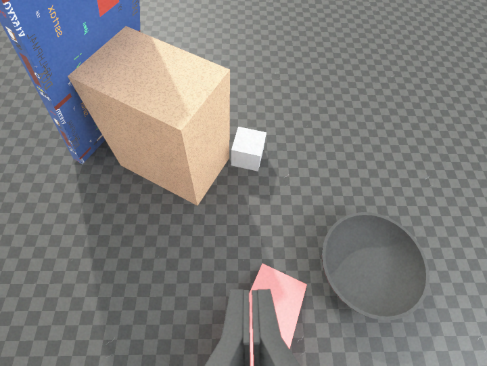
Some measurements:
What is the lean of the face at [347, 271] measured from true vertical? 90 degrees
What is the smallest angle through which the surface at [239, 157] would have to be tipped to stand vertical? 0 degrees
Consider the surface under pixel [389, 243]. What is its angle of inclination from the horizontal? 36 degrees
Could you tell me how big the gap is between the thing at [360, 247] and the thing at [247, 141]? 10.2 cm
